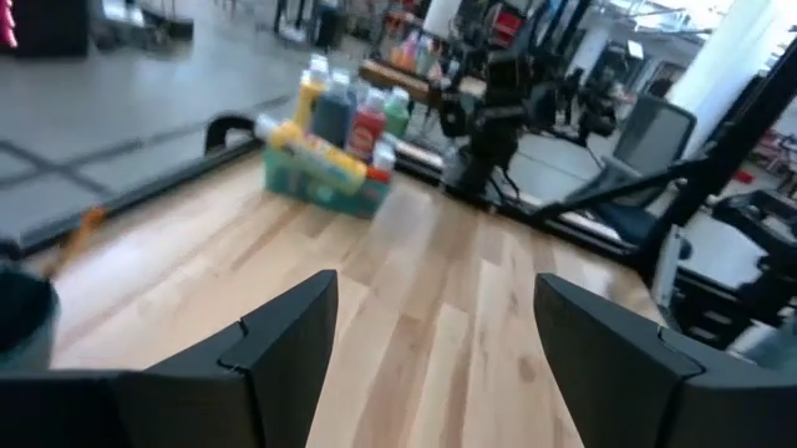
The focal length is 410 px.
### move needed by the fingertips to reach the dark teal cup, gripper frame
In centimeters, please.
21.7 cm left, 5.7 cm down, 9.8 cm forward.

